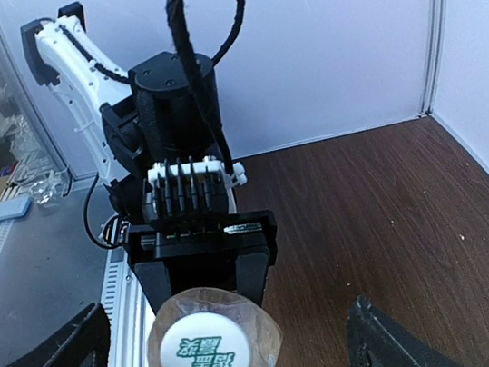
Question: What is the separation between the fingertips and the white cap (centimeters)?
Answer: 1.2 cm.

